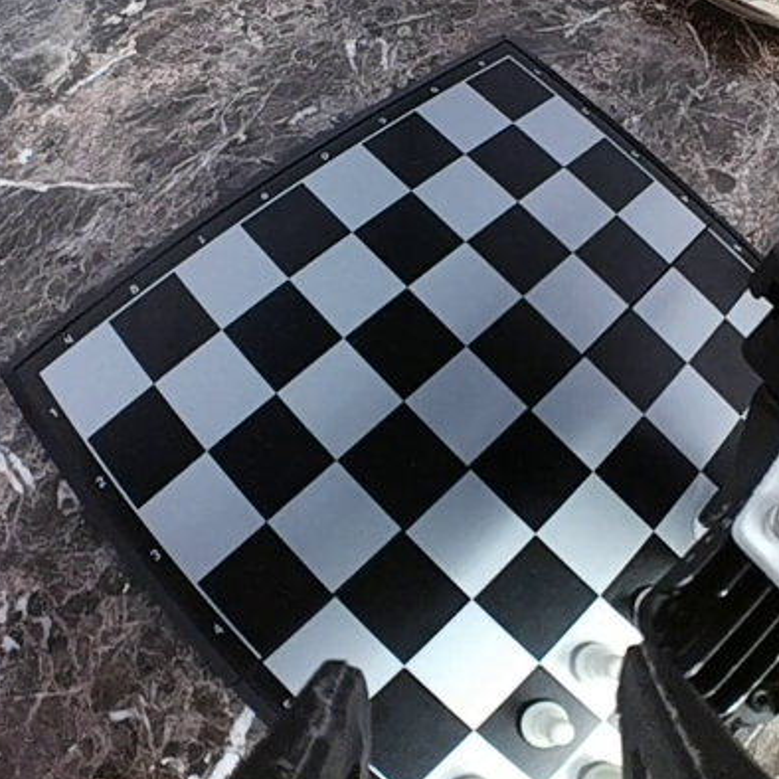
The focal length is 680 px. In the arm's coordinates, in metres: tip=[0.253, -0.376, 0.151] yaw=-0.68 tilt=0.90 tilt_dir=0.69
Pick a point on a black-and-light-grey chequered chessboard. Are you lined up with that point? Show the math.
Black-and-light-grey chequered chessboard: at (398, 422)
Where the gripper would land if lowered straight down: (405, 660)
Offset right in the picture ≈ -0.004 m
Offset up in the picture ≈ 0.081 m
Picture right, in the arm's axes = (cos(yaw), sin(yaw)) = (cos(-0.68), sin(-0.68)) = (0.778, -0.629)
Picture up, in the arm's axes = (-sin(yaw), cos(yaw)) = (0.629, 0.778)
Move = offset right × picture right + offset up × picture up = -0.004 × (0.778, -0.629) + 0.081 × (0.629, 0.778) = (0.048, 0.066) m
Goal = tip + move = (0.253, -0.376) + (0.048, 0.066) = (0.301, -0.310) m
Distance to move = √(0.048² + 0.066²) = 0.082 m
Lined up (within 0.02 m)? 0.082 ≥ 0.02, so no
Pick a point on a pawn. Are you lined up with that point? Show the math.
Pawn: at (546, 728)
Where the gripper would land if lowered straight down: (405, 660)
Offset right in the picture ≈ 0.045 m
Offset up in the picture ≈ -0.024 m
Picture right, in the arm's axes = (cos(yaw), sin(yaw)) = (cos(-0.68), sin(-0.68)) = (0.778, -0.629)
Picture up, in the arm's axes = (-sin(yaw), cos(yaw)) = (0.629, 0.778)
Move = offset right × picture right + offset up × picture up = 0.045 × (0.778, -0.629) + (-0.024) × (0.629, 0.778) = (0.020, -0.047) m
Goal = tip + move = (0.253, -0.376) + (0.020, -0.047) = (0.273, -0.423) m
Distance to move = √(0.020² + (-0.047)²) = 0.051 m
Lined up (within 0.02 m)? 0.051 ≥ 0.02, so no
